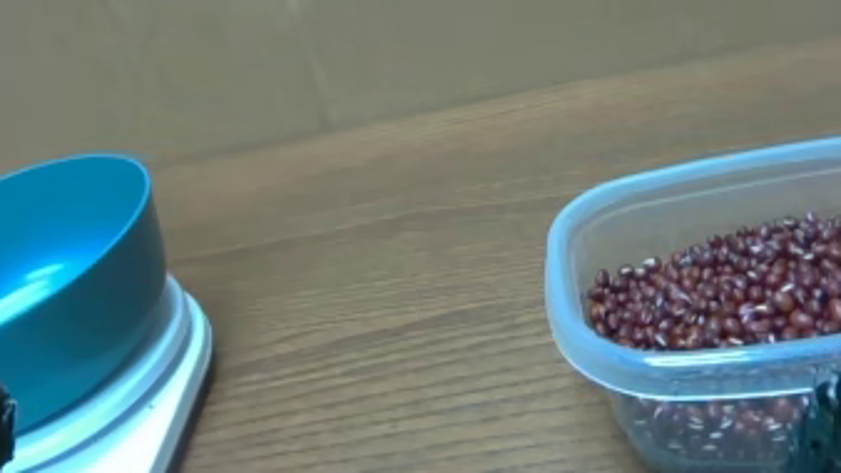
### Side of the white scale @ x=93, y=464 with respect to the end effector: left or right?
left

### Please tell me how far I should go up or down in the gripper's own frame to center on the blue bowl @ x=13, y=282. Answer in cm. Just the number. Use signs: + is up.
-19.4

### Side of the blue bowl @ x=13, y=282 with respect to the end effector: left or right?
left

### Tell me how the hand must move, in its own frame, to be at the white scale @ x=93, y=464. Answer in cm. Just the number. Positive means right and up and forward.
[-13.8, -20.7, 18.3]

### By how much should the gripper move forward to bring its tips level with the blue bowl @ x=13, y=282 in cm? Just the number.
29.7

